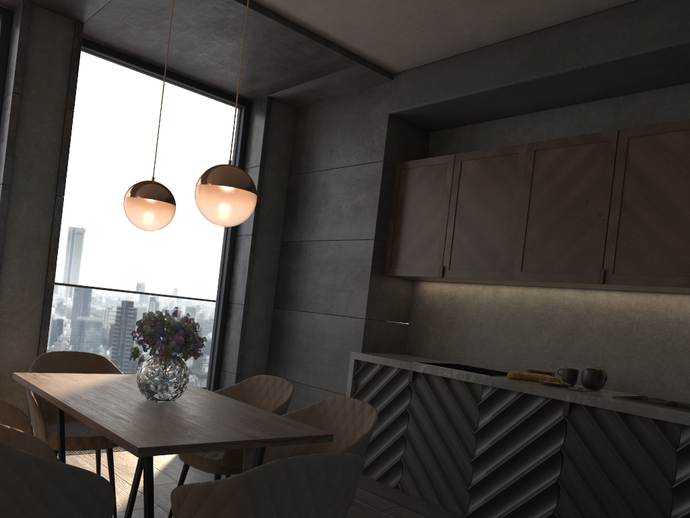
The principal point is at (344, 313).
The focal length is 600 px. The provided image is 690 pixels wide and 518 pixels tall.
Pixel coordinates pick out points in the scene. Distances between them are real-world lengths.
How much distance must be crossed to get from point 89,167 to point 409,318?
2705 mm

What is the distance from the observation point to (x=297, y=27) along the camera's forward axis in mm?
3861

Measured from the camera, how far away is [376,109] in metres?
4.58

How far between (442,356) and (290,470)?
10.0 ft

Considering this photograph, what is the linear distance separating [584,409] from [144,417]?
2.16 metres

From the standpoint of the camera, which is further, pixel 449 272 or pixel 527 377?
pixel 449 272

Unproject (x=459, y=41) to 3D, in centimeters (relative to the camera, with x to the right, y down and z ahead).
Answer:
(74, -175, 384)

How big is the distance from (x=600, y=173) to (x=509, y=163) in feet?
2.05

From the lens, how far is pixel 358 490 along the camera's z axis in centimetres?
421

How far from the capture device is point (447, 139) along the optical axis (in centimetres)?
466

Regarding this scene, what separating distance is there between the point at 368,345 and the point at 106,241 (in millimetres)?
2174

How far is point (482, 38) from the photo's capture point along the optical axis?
12.3 feet

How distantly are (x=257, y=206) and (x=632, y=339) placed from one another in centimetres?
313

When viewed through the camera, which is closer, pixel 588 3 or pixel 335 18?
pixel 588 3

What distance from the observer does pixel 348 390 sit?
438cm

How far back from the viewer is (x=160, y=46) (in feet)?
14.2

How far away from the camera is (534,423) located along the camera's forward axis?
330 cm

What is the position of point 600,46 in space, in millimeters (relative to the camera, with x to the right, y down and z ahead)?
(1407, -1470, 3283)

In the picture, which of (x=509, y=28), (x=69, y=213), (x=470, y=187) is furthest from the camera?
(x=69, y=213)

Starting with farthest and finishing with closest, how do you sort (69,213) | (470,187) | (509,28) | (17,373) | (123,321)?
1. (123,321)
2. (69,213)
3. (470,187)
4. (509,28)
5. (17,373)

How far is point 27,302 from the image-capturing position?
4.01m

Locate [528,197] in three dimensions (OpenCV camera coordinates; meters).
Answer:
(1.14, -0.72, 3.69)

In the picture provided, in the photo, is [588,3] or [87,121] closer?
[588,3]
